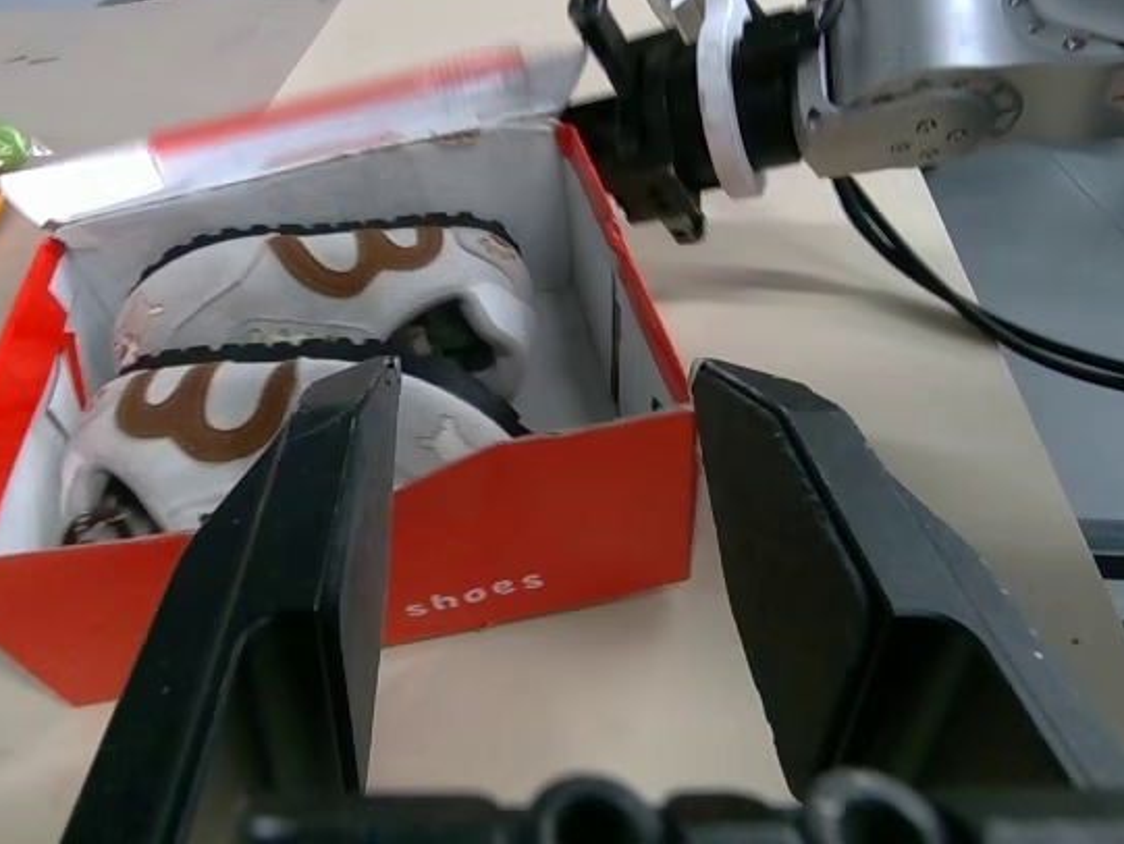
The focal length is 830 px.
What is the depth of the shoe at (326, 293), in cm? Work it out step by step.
Actual size ≈ 13.7 cm
Endpoints: (140, 281), (529, 308)
Size in pixels = √((529 − 140)² + (308 − 281)²) = 390 px
Distance = focal length × actual size / size in pixels = 830 × 13.7 / 390 = 29.2 cm
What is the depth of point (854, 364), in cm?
30.6
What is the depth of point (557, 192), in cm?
32.0
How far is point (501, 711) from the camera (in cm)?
22.7
